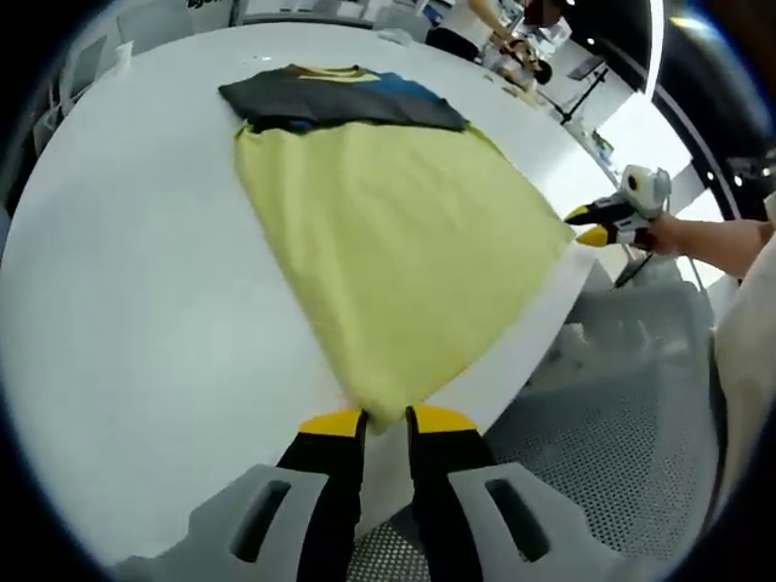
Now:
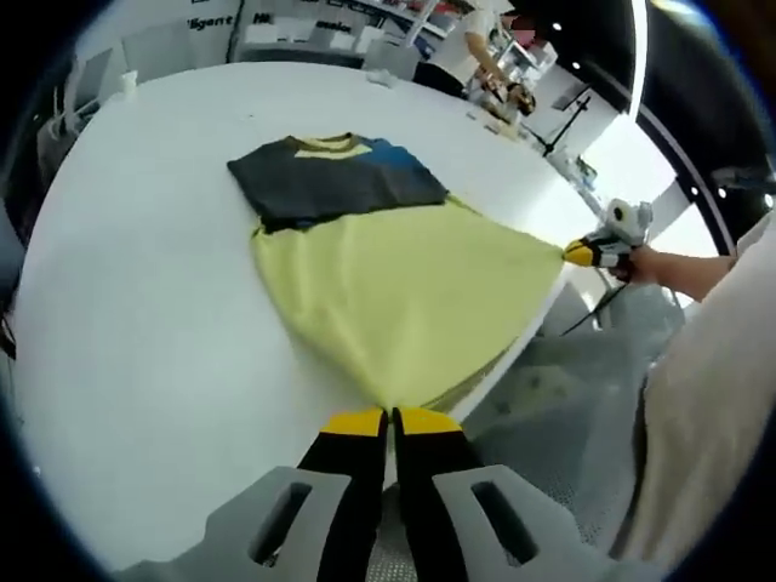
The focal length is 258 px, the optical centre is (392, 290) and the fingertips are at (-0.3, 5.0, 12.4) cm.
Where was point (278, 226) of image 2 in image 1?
[268, 125]
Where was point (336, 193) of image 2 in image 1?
[340, 103]
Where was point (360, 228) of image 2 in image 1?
[369, 139]
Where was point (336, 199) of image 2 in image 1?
[340, 108]
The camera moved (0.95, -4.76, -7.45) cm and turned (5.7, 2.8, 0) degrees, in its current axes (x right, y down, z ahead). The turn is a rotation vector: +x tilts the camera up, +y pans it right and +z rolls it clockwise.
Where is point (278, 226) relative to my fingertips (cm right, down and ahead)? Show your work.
In image 1: (268, 125)
Lens distortion: too large to triangulate
Depth by eye: about 25.2 cm
Right of the camera: about -12.3 cm
Down from the camera: about -6.9 cm
From the fingertips = (right, down, depth) - fingertips = (-12.3, -6.9, 25.2) - (-0.3, 5.0, 12.4) = (-12.0, -11.9, 12.8) cm
Would closing now pinch that exact spot? no
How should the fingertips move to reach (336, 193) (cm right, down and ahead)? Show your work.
In image 1: (340, 103)
Lens distortion: too large to triangulate
Depth by eye: about 31.3 cm
Right of the camera: about -7.3 cm
Down from the camera: about -12.6 cm
From the fingertips = (right, down, depth) - fingertips = (-7.3, -12.6, 31.3) - (-0.3, 5.0, 12.4) = (-7.0, -17.6, 18.9) cm
Would closing now pinch that exact spot? no
